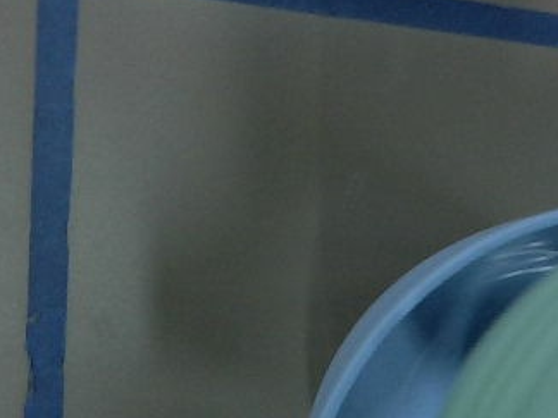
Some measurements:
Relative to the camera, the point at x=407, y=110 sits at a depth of 9.2 inches.
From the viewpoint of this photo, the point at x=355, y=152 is 9.2 inches away.
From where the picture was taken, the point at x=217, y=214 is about 9.0 inches away.
